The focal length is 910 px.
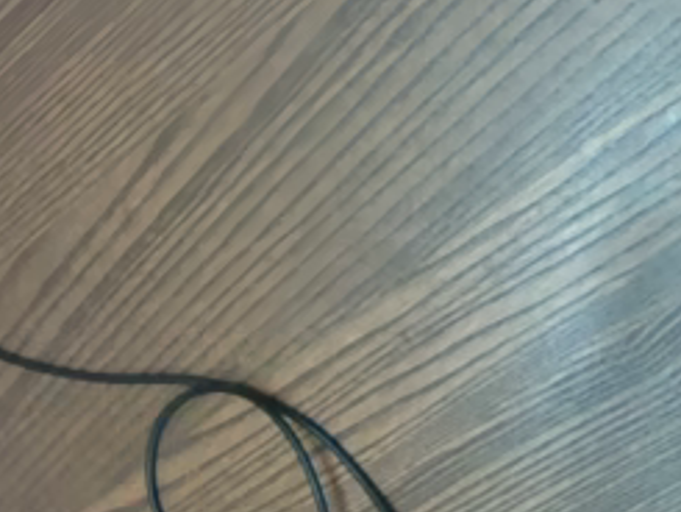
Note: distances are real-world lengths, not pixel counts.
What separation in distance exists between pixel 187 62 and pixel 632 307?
226 mm

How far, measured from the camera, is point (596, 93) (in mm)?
351

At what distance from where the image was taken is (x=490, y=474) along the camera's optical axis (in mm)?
376

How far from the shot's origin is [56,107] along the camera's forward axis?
45.6cm

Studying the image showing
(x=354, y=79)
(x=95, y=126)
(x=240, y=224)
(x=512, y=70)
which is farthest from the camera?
(x=95, y=126)

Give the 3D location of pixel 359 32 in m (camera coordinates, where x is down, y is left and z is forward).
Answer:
(-0.095, -0.010, 0.392)

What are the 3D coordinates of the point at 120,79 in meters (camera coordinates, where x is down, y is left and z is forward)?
(-0.081, 0.097, 0.441)

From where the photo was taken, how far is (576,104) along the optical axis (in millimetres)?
355

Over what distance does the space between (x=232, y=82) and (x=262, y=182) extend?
0.05 meters

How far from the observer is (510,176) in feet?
1.20

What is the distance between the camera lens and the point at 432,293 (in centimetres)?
38.3

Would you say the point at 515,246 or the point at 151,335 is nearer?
the point at 515,246

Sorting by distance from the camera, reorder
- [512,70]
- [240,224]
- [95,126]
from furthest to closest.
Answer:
[95,126], [240,224], [512,70]

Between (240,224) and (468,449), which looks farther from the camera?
(240,224)

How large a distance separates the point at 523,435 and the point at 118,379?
0.647 feet

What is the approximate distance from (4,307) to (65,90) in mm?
110

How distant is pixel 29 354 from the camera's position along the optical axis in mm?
470

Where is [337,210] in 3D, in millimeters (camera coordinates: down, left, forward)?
(-20, -1, 400)

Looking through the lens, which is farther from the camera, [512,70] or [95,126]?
[95,126]

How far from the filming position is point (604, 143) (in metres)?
0.35

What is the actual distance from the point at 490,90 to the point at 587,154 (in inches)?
1.91

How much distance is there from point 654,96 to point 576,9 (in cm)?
4.7

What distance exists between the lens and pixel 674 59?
0.34 meters
